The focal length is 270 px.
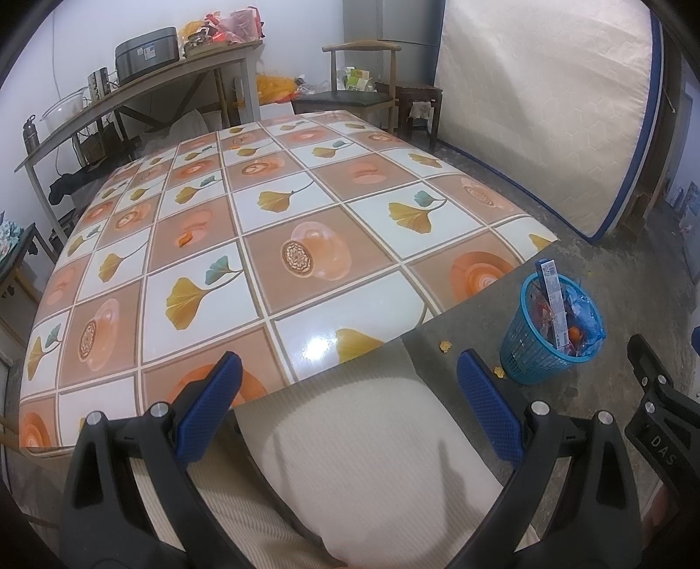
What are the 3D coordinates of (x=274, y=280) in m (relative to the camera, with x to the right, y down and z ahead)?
(-0.055, 0.000, 0.187)

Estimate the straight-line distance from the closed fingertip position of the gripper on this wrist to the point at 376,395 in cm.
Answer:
4.9

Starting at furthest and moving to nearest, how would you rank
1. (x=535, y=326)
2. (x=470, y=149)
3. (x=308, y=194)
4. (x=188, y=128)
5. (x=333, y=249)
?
(x=470, y=149), (x=188, y=128), (x=535, y=326), (x=308, y=194), (x=333, y=249)

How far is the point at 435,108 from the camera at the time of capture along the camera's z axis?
4.437 ft

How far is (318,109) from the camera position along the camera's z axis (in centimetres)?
109.6

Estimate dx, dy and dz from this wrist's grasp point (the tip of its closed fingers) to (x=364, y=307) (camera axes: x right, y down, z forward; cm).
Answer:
(0.9, -1.8, 4.0)

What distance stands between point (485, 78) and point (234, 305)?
5.973 ft

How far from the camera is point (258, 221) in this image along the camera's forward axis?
0.239m

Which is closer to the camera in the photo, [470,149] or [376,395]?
[376,395]

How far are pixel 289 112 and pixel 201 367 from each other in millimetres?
1924

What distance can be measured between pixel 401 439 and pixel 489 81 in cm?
182.0

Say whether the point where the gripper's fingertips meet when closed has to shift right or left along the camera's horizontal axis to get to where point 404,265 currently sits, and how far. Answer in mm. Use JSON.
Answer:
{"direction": "right", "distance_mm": 39}

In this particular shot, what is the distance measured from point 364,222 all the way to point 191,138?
1513mm

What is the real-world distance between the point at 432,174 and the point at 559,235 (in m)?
1.170

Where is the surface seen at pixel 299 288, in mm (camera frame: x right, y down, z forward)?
(-35, 5, 182)

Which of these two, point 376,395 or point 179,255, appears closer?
point 376,395

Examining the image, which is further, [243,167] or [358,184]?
[243,167]

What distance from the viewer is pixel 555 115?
0.889 m

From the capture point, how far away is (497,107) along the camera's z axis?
46.58 inches

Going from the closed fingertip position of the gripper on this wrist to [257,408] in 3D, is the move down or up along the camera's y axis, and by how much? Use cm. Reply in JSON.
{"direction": "down", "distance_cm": 4.8}

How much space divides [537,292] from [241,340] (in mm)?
605

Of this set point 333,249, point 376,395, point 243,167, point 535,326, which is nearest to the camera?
point 376,395

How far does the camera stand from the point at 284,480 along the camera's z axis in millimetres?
143

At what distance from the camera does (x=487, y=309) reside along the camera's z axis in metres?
0.755

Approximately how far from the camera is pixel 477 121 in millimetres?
1361

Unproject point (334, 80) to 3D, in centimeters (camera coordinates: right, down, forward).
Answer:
(-9.3, -112.1, 121.9)

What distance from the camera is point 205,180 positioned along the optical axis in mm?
324
